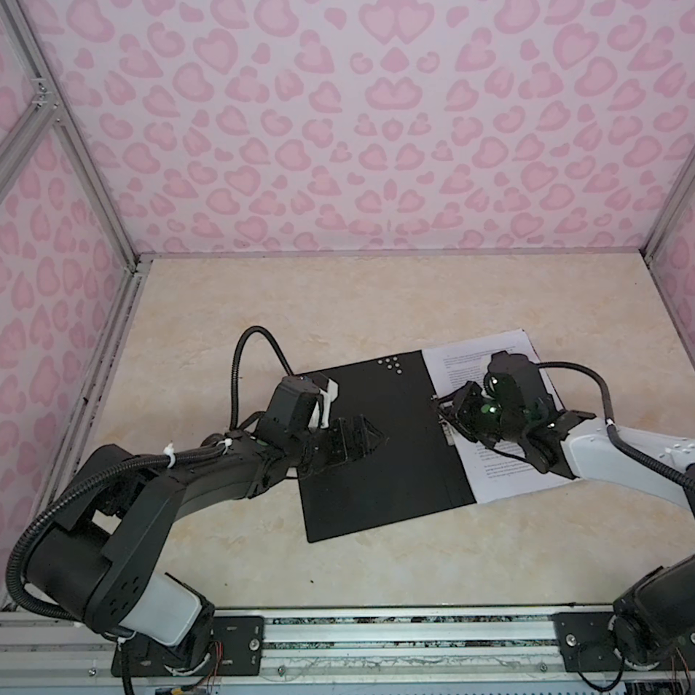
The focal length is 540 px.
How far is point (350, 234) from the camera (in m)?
1.234
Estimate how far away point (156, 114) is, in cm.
100.4
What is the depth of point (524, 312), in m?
1.140
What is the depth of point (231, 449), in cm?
62.9
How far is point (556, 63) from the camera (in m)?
0.951
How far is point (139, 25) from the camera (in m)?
0.886
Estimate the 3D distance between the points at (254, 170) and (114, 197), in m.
0.309
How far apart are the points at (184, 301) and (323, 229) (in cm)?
34.0
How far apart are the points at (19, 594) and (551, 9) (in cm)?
101.1
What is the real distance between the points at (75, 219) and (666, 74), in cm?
112.6
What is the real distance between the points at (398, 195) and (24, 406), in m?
0.793
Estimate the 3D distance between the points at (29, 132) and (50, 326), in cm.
33.8
